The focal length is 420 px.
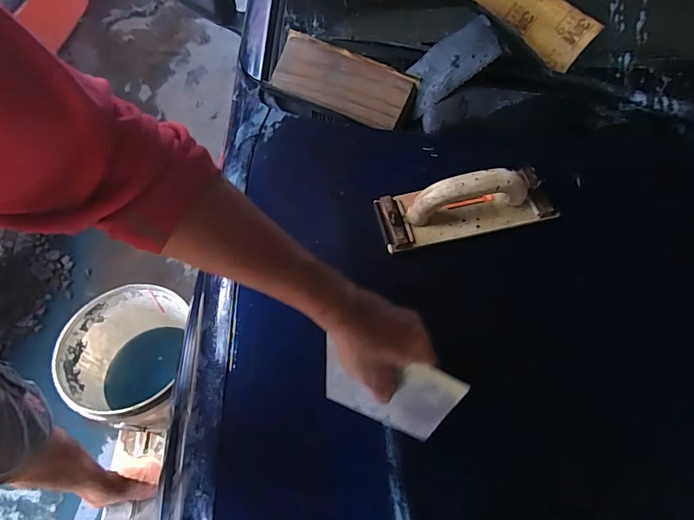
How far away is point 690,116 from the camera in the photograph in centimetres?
67.4

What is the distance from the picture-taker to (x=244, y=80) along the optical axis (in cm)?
72.9

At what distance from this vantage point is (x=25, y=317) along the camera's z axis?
1874 millimetres

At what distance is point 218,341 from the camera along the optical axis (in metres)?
0.528

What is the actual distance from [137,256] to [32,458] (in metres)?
1.601

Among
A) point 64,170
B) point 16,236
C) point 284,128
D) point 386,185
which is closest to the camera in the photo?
point 64,170

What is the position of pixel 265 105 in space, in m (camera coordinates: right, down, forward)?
(-0.134, -0.255, 0.687)

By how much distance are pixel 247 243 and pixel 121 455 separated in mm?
1058

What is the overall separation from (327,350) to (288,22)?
0.584m

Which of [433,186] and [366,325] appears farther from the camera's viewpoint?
[433,186]

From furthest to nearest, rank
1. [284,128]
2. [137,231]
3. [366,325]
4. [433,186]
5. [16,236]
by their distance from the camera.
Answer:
1. [16,236]
2. [284,128]
3. [433,186]
4. [366,325]
5. [137,231]

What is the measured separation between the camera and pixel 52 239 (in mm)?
2120

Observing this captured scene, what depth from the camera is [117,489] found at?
1.008 meters

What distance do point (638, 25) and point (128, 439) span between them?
150.0 centimetres

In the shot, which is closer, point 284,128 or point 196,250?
point 196,250

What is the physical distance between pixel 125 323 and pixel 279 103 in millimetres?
795

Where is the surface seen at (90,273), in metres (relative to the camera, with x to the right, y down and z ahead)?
(-1.257, 0.064, 2.042)

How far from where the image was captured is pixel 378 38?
2.260 feet

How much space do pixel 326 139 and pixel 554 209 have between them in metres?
0.336

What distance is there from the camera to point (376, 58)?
27.44 inches

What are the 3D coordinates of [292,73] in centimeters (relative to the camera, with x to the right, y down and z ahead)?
(-9.2, -31.6, 70.4)

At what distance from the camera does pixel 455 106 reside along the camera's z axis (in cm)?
67.0

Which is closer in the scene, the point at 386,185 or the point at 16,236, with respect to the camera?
the point at 386,185
